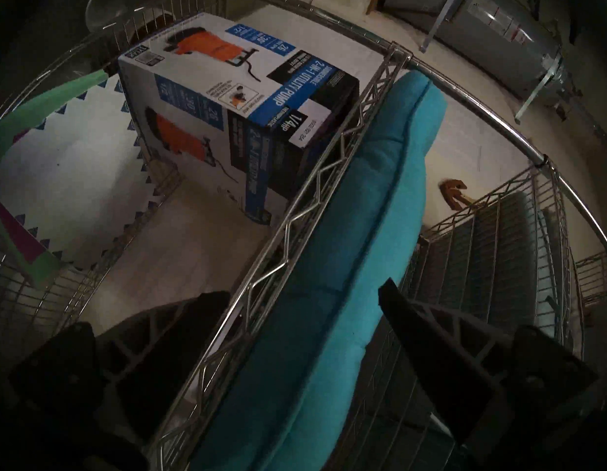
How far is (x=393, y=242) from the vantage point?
184 mm

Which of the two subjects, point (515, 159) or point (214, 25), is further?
point (515, 159)

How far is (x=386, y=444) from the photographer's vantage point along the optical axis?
0.415m

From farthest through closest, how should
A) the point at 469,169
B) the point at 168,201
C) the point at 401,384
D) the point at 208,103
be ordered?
the point at 469,169
the point at 168,201
the point at 401,384
the point at 208,103

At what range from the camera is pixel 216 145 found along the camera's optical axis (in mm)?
348

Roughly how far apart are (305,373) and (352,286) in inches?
2.48

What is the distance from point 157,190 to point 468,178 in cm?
122.7

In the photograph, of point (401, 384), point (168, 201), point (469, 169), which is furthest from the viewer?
point (469, 169)

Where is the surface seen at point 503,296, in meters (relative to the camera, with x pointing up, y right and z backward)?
(-0.107, 0.349, -0.365)

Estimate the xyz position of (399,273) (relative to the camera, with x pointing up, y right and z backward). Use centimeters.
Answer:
(-3.0, 7.8, -19.0)

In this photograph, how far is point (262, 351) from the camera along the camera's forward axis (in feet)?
0.492

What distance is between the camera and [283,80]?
317 mm

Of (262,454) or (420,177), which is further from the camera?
(420,177)

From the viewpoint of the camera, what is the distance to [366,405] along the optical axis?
0.556 metres

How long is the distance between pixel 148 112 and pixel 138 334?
1.401 feet

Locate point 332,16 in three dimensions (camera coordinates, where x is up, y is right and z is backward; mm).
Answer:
(375, 50, -350)

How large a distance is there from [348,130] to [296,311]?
194 mm

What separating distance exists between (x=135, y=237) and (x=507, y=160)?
6.105 ft

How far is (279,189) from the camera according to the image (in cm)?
36.5

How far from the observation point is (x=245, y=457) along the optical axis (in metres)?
0.115

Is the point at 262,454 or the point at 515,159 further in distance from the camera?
the point at 515,159

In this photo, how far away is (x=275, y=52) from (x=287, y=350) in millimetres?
410

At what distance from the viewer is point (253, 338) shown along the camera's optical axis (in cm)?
16.0
